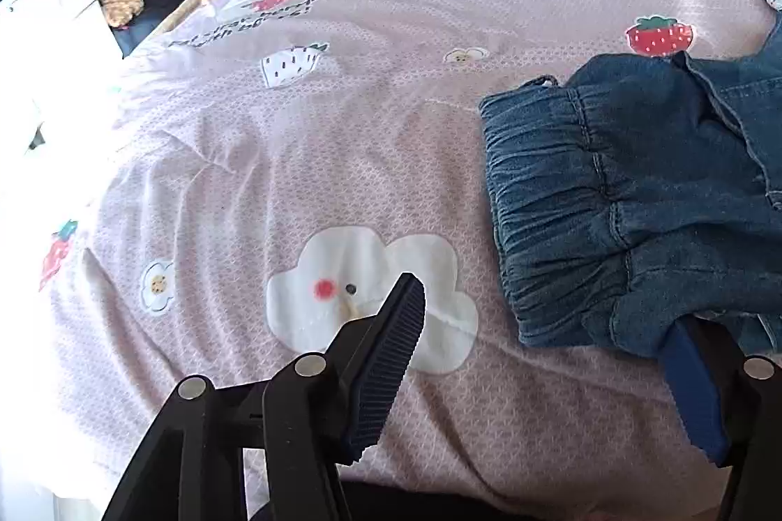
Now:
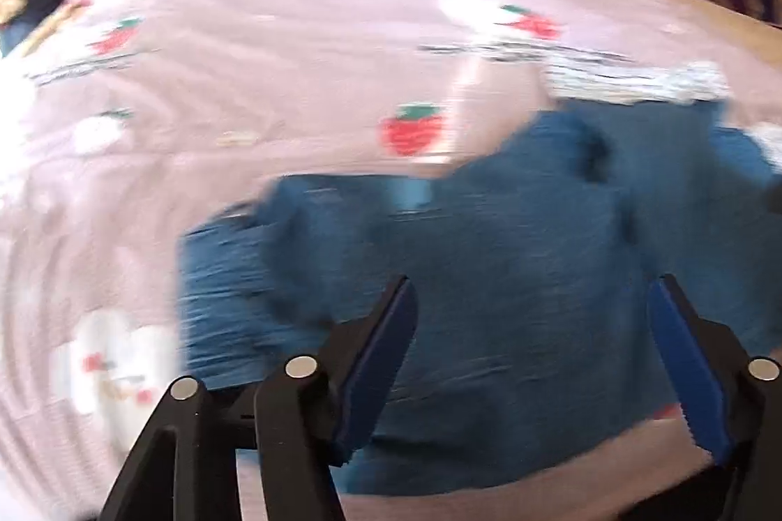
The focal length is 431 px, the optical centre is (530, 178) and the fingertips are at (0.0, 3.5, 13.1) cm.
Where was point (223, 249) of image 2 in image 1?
[541, 105]
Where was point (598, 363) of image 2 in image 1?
out of view
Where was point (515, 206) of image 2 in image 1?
out of view
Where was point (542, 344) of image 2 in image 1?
out of view
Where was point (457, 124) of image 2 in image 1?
[701, 31]
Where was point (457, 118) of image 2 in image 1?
[697, 26]
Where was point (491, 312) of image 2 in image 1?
out of view
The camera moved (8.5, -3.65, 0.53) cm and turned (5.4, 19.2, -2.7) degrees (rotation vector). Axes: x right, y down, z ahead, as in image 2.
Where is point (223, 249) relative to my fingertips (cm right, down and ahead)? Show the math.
In image 1: (541, 105)
Lens distortion: too large to triangulate
Depth ≈ 14.5 cm
Right of the camera ≈ -12.8 cm
Down from the camera ≈ 3.0 cm
From the fingertips = (right, down, depth) - fingertips = (-12.8, 3.0, 14.5) - (0.0, 3.5, 13.1) = (-12.8, -0.5, 1.4) cm
Between the fingers? no
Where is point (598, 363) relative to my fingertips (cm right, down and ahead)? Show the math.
In image 1: out of view, so can't triangulate
Depth ≈ 18.9 cm
Right of the camera ≈ 3.2 cm
Down from the camera ≈ 8.7 cm
From the fingertips = (right, down, depth) - fingertips = (3.2, 8.7, 18.9) - (0.0, 3.5, 13.1) = (3.2, 5.2, 5.8) cm
Between the fingers? no
